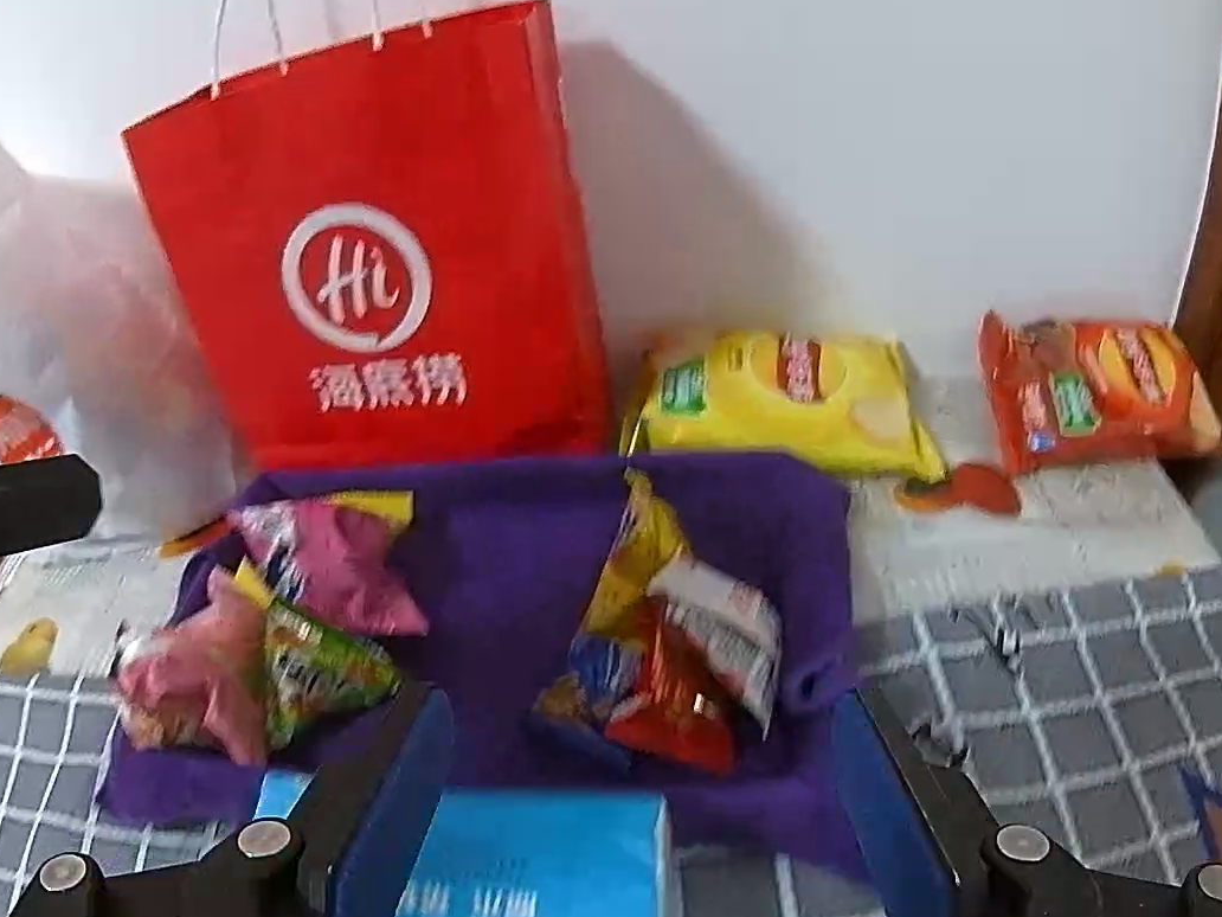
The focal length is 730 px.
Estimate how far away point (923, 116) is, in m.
0.38
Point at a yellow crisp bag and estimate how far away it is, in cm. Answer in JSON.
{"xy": [828, 401], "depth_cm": 42.1}
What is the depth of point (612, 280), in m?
0.46
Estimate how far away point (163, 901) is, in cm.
6.0
